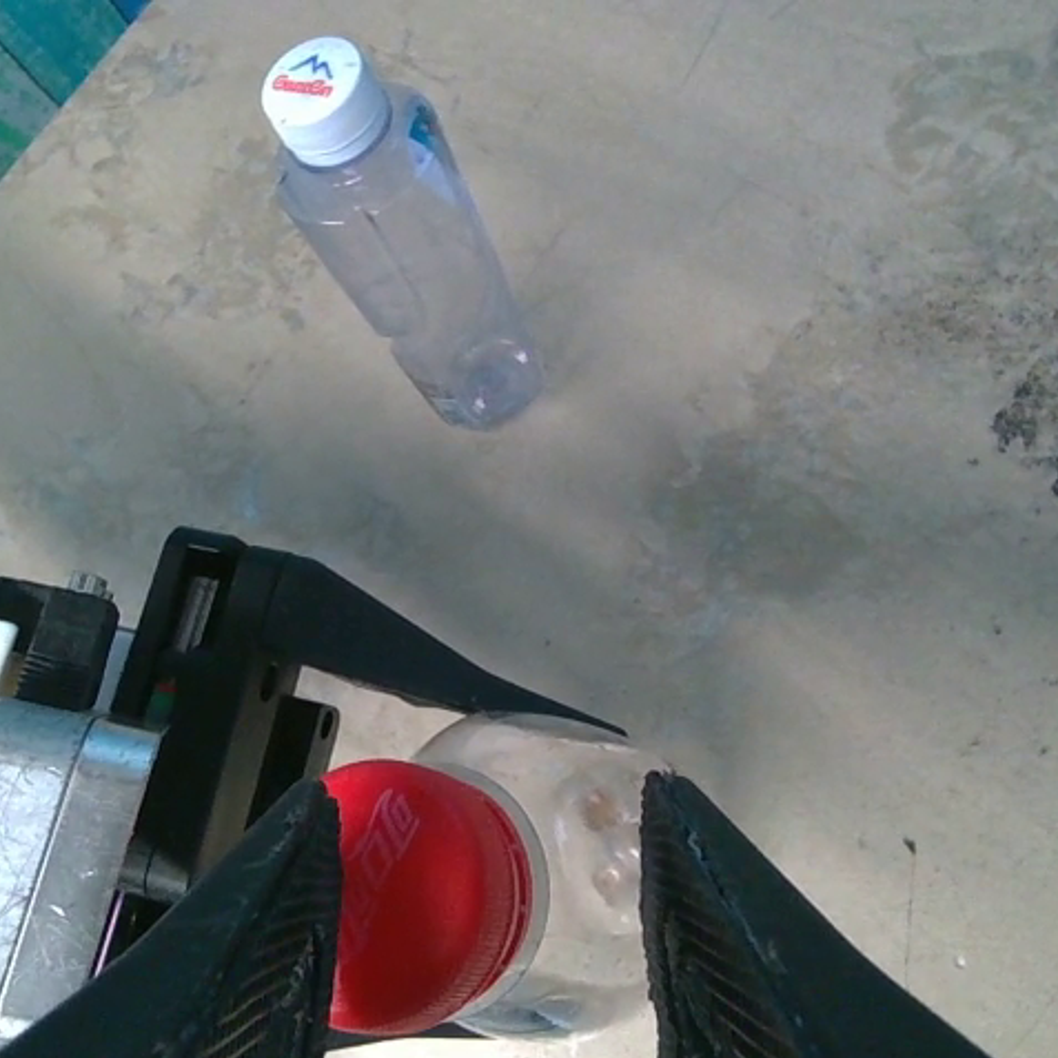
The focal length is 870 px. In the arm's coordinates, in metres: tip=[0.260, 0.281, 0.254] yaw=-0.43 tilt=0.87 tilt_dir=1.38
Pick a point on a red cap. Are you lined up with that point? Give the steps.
Red cap: at (438, 897)
Spot straight below the gripper: (685, 842)
Error right in the image ≈ -0.012 m
Error up in the image ≈ -0.008 m
Image right, in the arm's axes = (cos(yaw), sin(yaw)) = (cos(-0.43), sin(-0.43)) = (0.909, -0.417)
Image up, in the arm's axes = (-sin(yaw), cos(yaw)) = (0.417, 0.909)
Move = error right × image right + error up × image up = -0.012 × (0.909, -0.417) + (-0.008) × (0.417, 0.909) = (-0.014, -0.002) m
New position = tip + move = (0.260, 0.281) + (-0.014, -0.002) = (0.246, 0.279) m
Distance to move = √((-0.014)² + (-0.002)²) = 0.014 m
Lined up (within 0.02 m)? 0.014 < 0.02, so yes
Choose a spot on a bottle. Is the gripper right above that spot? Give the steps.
Bottle: at (373, 189)
Spot straight below the gripper: (685, 842)
Error right in the image ≈ -0.061 m
Error up in the image ≈ 0.182 m
Image right, in the arm's axes = (cos(yaw), sin(yaw)) = (cos(-0.43), sin(-0.43)) = (0.909, -0.417)
Image up, in the arm's axes = (-sin(yaw), cos(yaw)) = (0.417, 0.909)
Move = error right × image right + error up × image up = -0.061 × (0.909, -0.417) + 0.182 × (0.417, 0.909) = (0.020, 0.191) m
New position = tip + move = (0.260, 0.281) + (0.020, 0.191) = (0.280, 0.472) m
Distance to move = √(0.020² + 0.191²) = 0.192 m
Lined up (within 0.02 m)? 0.192 ≥ 0.02, so no
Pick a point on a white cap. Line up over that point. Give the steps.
White cap: at (324, 98)
Spot straight below the gripper: (685, 842)
Error right in the image ≈ -0.064 m
Error up in the image ≈ 0.191 m
Image right, in the arm's axes = (cos(yaw), sin(yaw)) = (cos(-0.43), sin(-0.43)) = (0.909, -0.417)
Image up, in the arm's axes = (-sin(yaw), cos(yaw)) = (0.417, 0.909)
Move = error right × image right + error up × image up = -0.064 × (0.909, -0.417) + 0.191 × (0.417, 0.909) = (0.021, 0.200) m
New position = tip + move = (0.260, 0.281) + (0.021, 0.200) = (0.281, 0.481) m
Distance to move = √(0.021² + 0.200²) = 0.201 m
Lined up to begin with (within 0.02 m)? 0.201 ≥ 0.02, so no
